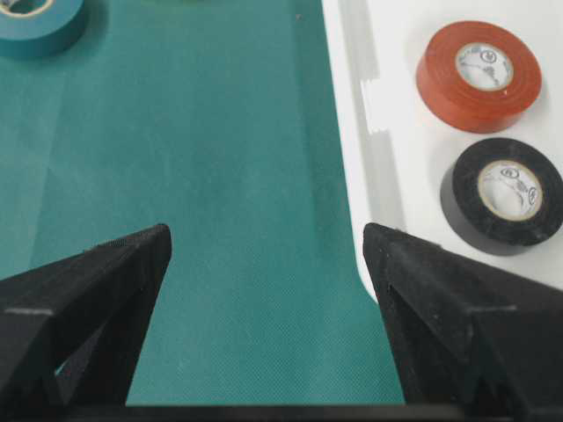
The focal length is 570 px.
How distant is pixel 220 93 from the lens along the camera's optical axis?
34.2cm

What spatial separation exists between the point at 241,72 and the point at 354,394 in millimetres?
198

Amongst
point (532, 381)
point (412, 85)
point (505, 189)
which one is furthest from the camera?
point (412, 85)

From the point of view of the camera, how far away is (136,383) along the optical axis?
0.273 metres

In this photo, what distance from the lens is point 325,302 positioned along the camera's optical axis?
29.8 cm

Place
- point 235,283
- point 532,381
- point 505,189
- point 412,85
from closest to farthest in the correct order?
point 532,381 < point 235,283 < point 505,189 < point 412,85

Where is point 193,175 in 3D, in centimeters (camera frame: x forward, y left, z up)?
(31.9, 4.6, 2.5)

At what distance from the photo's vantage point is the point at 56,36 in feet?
1.080

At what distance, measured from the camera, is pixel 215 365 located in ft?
0.919

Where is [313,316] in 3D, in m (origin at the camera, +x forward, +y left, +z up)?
(0.294, -0.019, -0.049)

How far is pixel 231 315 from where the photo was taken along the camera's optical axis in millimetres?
290

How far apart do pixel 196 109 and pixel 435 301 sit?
257 millimetres

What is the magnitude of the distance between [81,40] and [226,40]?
88 millimetres

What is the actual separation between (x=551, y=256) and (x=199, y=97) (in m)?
0.221

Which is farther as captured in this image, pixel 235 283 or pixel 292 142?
pixel 292 142

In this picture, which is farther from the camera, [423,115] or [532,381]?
[423,115]

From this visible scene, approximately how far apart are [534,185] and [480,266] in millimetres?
232

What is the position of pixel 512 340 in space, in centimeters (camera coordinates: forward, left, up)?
(8.0, -3.3, -1.7)

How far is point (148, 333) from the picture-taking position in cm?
28.3

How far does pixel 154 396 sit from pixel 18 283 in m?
0.184

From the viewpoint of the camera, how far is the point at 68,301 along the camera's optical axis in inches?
3.74

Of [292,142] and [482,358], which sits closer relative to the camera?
[482,358]

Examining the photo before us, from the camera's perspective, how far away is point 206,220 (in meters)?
0.309
